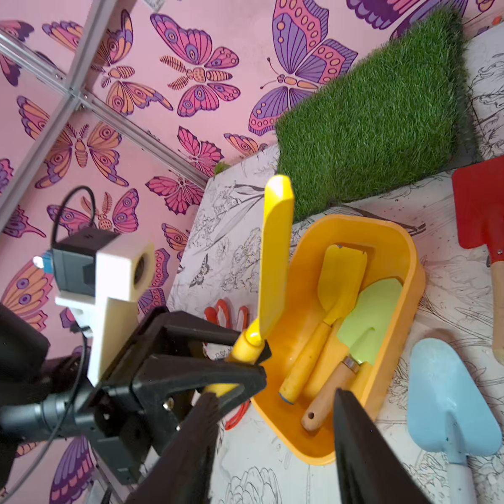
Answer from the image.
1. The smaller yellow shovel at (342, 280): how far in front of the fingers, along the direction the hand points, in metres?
Around 0.26 m to go.
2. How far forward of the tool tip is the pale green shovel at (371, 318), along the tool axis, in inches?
The pale green shovel at (371, 318): 8 in.
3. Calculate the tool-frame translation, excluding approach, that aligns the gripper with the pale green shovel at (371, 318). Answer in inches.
The alignment correction needed for the pale green shovel at (371, 318) in the gripper frame is 4 in to the right and 5 in down.
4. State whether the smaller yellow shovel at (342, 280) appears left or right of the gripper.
Right, that's it.
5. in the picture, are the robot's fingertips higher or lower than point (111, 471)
The robot's fingertips are higher in the picture.
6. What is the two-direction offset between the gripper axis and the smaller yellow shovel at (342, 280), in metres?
It's 0.09 m to the right and 0.12 m down.
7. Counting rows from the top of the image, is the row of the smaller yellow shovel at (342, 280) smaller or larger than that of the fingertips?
The row number is smaller for the smaller yellow shovel at (342, 280).
